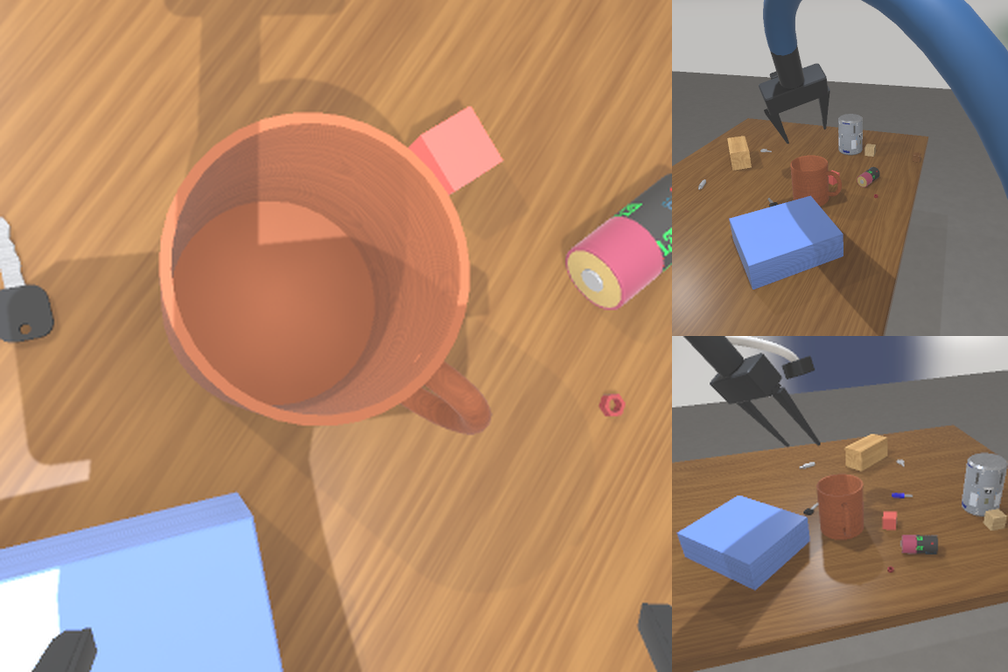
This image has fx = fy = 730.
1. Work out how far the nut at pixel (617, 405) is from the cube at pixel (456, 150). (Unit: millimeters) Answer in a sentence.
I get 138 mm.
2. Estimate depth: pixel (381, 116). (Unit: millimeters) Tell me briefly.
Estimated at 313 mm.
3. The nut at pixel (617, 405) or the key at pixel (17, 295): which one is farther away from the camera? Answer in a sentence.
The more distant is the nut.
4. i need the depth for the mug at pixel (318, 277)
(Unit: millimeters) Tell me briefly.
Looks like 298 mm.
5. How long would a straight line from the battery at pixel (641, 241) to the key at pixel (17, 295) be? (Unit: millimeters) Tell me briefly.
Straight line: 246 mm.
6. Depth reading at pixel (19, 508)? (Unit: millimeters) Answer in a sentence.
That's 272 mm.
